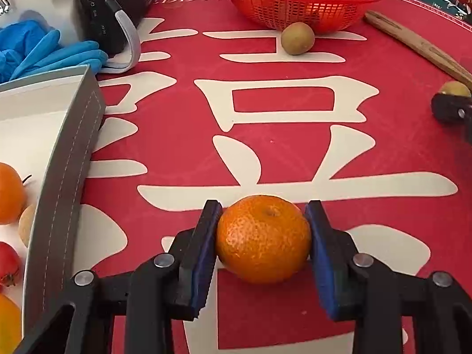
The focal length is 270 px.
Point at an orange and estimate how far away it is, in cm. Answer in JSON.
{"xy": [263, 233], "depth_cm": 8.8}
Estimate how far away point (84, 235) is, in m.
0.12
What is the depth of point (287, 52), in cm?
21.0
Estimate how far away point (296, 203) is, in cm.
13.5
